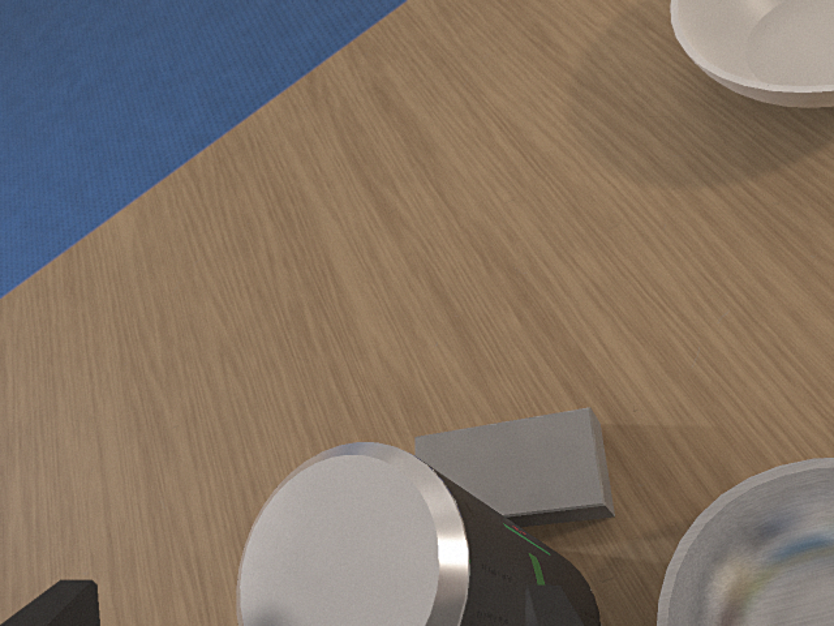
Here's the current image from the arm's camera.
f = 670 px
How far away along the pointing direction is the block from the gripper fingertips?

Approximately 0.122m.

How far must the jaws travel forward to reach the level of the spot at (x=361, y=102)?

Approximately 0.314m.

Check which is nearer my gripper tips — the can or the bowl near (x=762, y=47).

The can.

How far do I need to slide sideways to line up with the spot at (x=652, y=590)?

Right by 0.096m.

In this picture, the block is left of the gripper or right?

Right.

